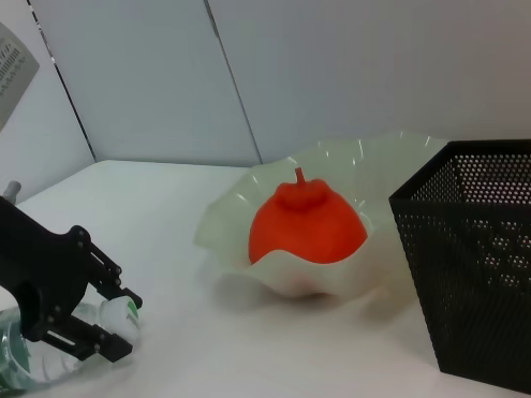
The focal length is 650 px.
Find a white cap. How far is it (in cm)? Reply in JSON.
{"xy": [126, 311], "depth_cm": 46.2}
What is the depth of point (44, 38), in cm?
104.7
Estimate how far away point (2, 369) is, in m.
0.448
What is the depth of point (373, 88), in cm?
62.4
